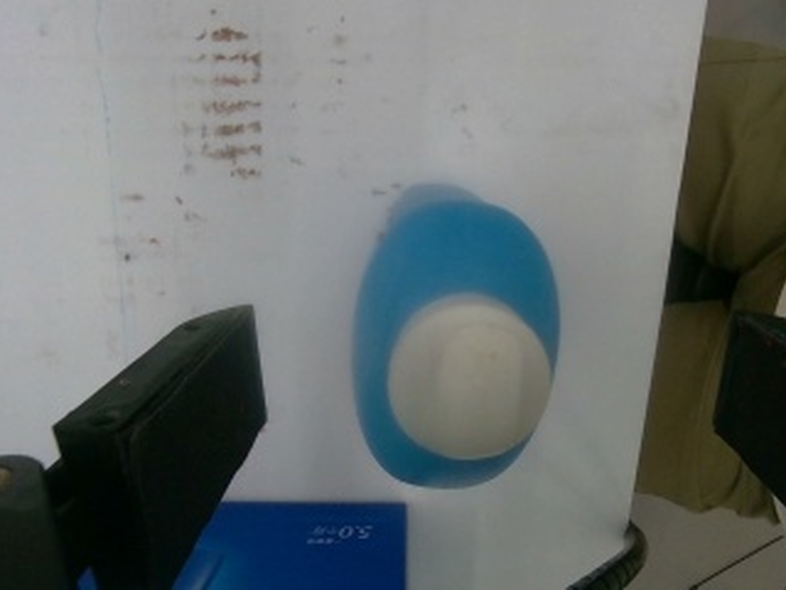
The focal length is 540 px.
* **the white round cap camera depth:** 9.6 centimetres.
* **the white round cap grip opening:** 3.1 centimetres.
